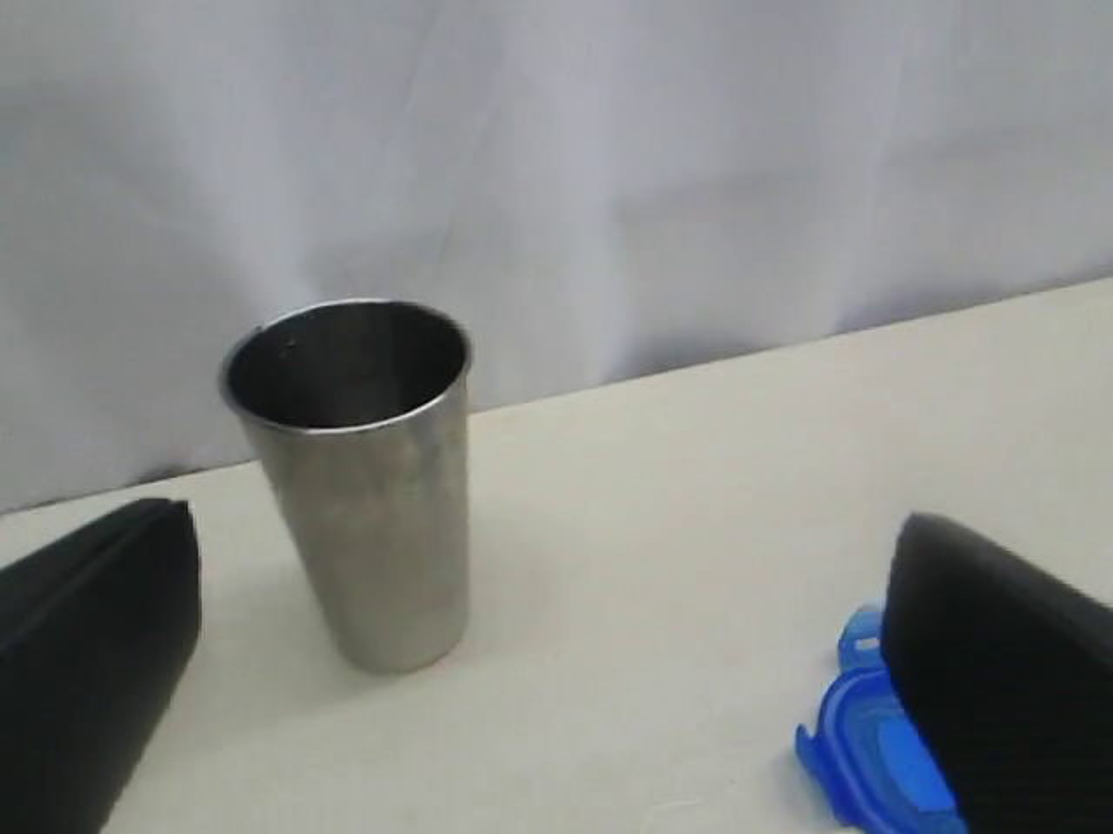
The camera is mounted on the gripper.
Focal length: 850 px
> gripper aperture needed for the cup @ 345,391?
Roughly 72 mm.
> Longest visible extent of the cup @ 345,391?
Roughly 151 mm.
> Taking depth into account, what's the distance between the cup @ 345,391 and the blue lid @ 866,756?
Roughly 248 mm.
